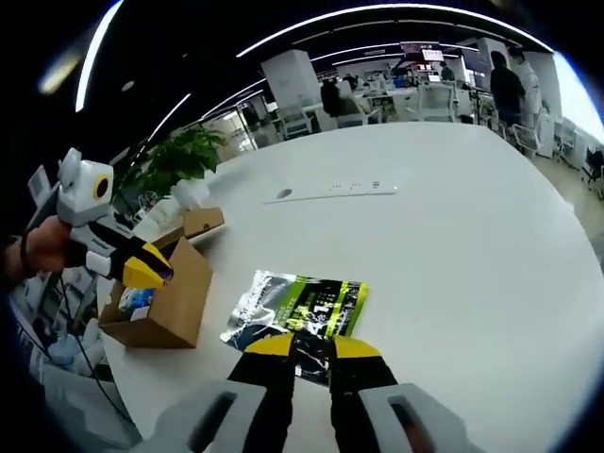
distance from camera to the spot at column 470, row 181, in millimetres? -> Approximately 284 mm
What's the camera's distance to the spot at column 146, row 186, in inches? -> Approximately 21 in
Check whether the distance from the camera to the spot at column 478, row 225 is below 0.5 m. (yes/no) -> Yes
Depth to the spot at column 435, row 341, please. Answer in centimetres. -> Approximately 14 cm
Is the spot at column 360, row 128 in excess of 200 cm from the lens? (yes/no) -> No
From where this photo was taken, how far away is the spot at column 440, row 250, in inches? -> Approximately 8 in
